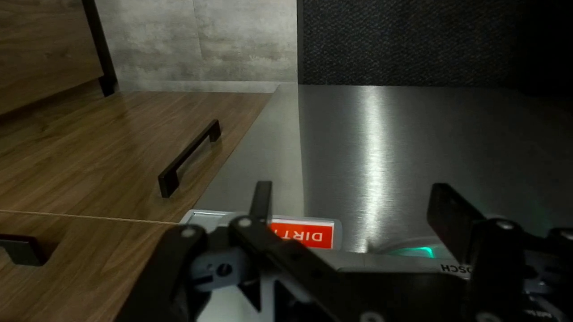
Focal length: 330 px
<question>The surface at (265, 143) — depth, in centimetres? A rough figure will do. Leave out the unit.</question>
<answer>57</answer>
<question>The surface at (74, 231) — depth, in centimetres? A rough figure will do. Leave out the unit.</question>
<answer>40</answer>
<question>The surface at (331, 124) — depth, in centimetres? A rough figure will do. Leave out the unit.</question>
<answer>64</answer>
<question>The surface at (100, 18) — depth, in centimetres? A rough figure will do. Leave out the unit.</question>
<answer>98</answer>
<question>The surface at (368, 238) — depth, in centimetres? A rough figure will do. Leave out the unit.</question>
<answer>35</answer>
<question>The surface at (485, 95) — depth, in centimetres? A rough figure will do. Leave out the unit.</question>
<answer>77</answer>
